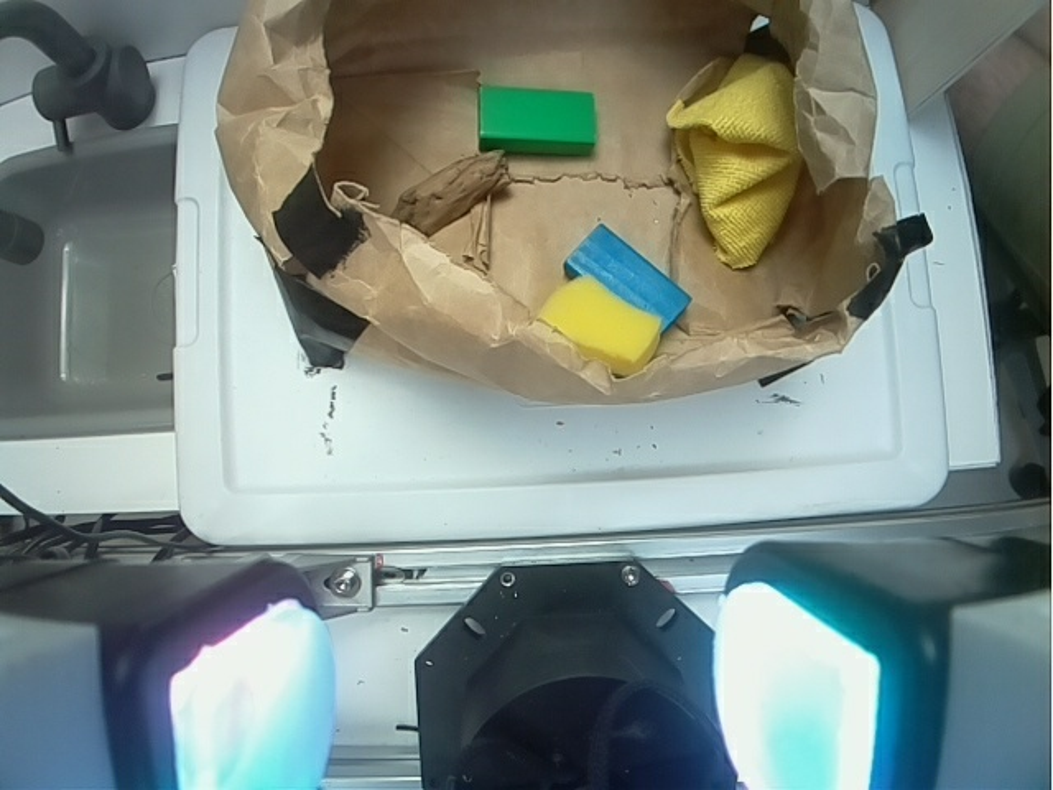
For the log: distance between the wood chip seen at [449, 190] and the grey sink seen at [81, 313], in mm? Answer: ~230 mm
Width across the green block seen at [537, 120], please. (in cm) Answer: ~3.3 cm
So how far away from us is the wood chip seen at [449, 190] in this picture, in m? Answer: ~0.274 m
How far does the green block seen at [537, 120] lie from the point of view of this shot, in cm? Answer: ~27.7 cm
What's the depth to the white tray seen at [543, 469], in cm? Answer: ~28.2 cm
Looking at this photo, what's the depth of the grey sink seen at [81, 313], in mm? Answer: ~303 mm
